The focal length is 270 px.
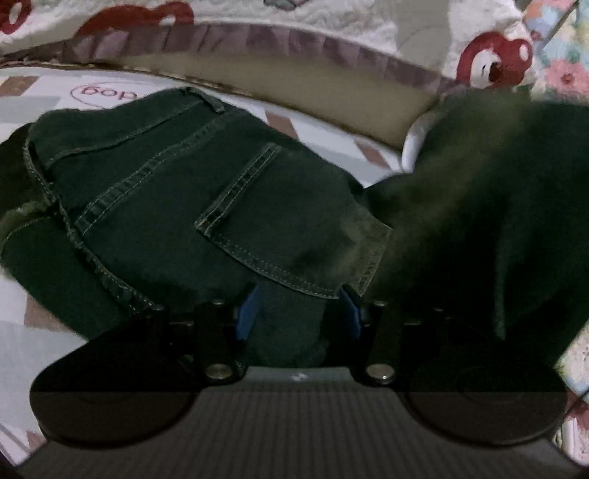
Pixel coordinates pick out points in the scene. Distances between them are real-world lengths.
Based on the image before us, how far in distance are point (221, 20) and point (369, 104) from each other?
331 mm

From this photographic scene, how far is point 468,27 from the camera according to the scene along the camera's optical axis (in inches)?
14.15

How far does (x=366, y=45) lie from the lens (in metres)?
0.39

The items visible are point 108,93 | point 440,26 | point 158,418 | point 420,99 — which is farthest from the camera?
point 420,99

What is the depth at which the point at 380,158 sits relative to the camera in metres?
0.52

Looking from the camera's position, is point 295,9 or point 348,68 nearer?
point 295,9

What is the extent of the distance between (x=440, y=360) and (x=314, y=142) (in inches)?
15.73

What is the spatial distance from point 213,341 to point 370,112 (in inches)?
22.09

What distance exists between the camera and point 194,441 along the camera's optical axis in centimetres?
4.1

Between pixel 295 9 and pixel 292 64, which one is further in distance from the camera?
pixel 292 64

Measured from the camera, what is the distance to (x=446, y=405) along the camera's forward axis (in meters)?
0.05

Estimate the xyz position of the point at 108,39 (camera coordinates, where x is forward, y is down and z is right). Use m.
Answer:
(0.255, -0.278, -0.273)

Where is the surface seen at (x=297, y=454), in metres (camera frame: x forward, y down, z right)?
(0.040, 0.042, 0.000)

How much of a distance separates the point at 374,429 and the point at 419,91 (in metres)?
0.62

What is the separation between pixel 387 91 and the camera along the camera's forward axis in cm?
49.0

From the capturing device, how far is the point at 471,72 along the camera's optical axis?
0.42 metres

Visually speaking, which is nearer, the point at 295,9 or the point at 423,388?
the point at 423,388

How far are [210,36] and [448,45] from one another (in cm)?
43.7

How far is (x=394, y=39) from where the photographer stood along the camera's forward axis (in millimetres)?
384

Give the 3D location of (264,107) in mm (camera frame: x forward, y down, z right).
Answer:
(429, -207, -54)

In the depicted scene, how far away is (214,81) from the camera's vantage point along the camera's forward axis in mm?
387

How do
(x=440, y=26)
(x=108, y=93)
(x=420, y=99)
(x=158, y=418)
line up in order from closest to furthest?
(x=158, y=418)
(x=108, y=93)
(x=440, y=26)
(x=420, y=99)

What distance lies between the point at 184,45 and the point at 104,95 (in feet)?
0.46
